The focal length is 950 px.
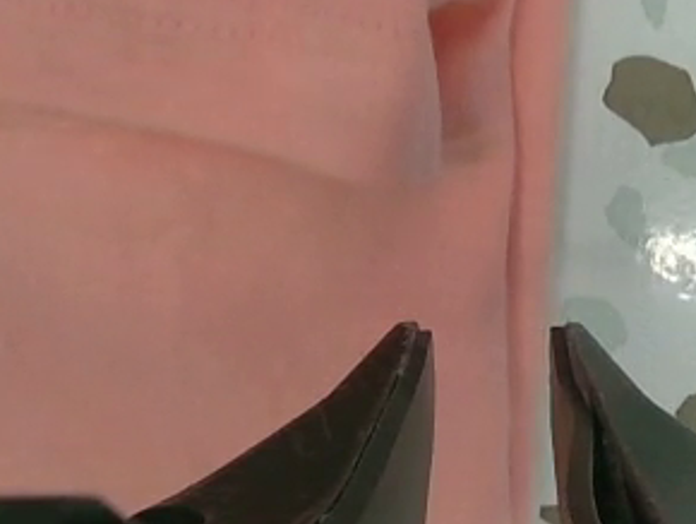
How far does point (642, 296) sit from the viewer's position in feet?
0.64

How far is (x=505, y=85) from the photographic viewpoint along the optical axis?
0.579 feet

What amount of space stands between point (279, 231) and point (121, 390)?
0.05m

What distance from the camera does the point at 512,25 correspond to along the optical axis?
0.17 m

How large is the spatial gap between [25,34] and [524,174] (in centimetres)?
9.4

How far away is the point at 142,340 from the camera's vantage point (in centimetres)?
20.6

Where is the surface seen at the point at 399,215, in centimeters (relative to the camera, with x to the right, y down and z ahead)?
(1.1, -0.9, 18.9)

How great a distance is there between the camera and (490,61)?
17.3 cm

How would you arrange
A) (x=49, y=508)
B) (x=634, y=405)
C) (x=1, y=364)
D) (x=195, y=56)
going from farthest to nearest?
(x=1, y=364)
(x=195, y=56)
(x=634, y=405)
(x=49, y=508)

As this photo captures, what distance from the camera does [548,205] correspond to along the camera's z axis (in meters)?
0.19

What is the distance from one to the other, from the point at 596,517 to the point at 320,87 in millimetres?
94

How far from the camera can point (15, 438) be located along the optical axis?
21.9cm

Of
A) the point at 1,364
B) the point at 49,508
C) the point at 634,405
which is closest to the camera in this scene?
the point at 49,508

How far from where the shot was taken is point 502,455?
203 mm

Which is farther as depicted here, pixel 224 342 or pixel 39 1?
pixel 224 342

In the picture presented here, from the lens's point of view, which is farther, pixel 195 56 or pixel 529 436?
pixel 529 436

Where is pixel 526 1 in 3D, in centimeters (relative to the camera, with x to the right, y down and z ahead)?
(3.4, -5.0, 17.6)

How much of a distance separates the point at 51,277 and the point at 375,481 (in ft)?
0.44

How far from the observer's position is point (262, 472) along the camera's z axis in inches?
3.54

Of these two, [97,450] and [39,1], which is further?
[97,450]

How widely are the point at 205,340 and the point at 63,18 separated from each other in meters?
0.07

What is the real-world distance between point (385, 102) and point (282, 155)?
0.02 m

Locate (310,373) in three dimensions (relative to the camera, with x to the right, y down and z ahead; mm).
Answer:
(-7, 23, 203)
